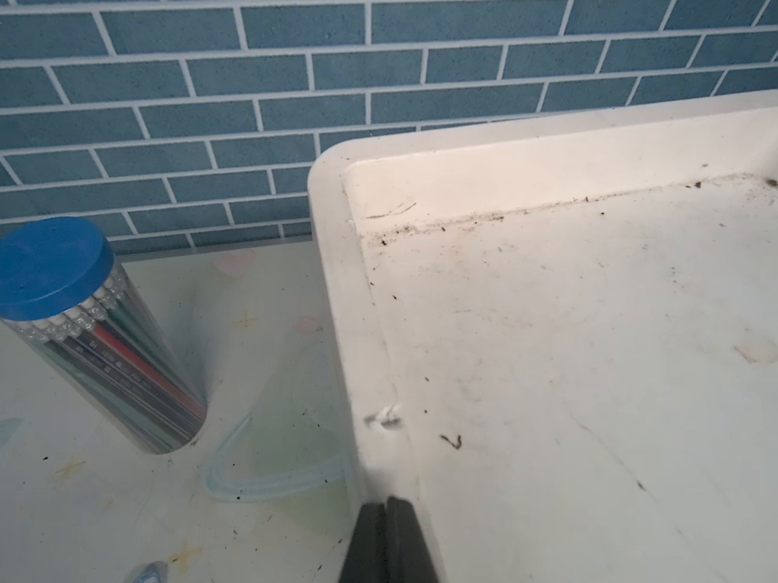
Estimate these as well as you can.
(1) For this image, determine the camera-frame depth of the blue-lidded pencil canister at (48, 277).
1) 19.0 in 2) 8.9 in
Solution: 2
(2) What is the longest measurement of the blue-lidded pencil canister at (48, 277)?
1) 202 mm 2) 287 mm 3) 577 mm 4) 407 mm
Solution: 1
